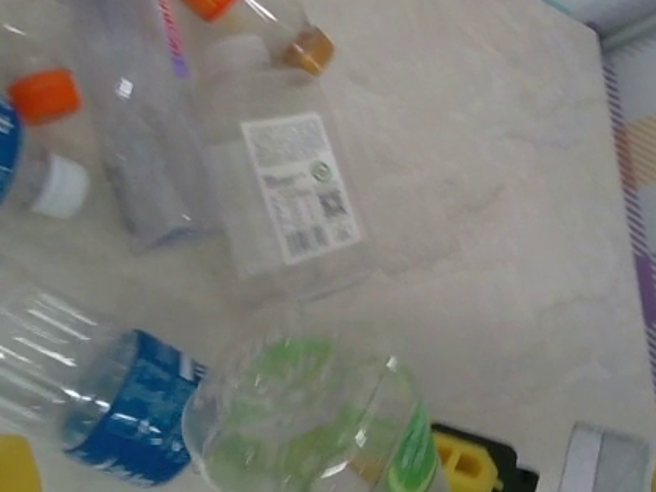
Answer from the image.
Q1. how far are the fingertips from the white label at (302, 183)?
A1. 0.281 m

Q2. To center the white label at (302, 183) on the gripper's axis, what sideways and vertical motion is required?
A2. 0.022 m to the left, 0.061 m down

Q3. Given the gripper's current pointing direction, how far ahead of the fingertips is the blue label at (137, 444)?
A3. 0.135 m

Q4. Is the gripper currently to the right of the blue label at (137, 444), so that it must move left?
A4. yes

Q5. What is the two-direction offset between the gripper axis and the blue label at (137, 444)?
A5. 0.090 m to the left, 0.130 m down

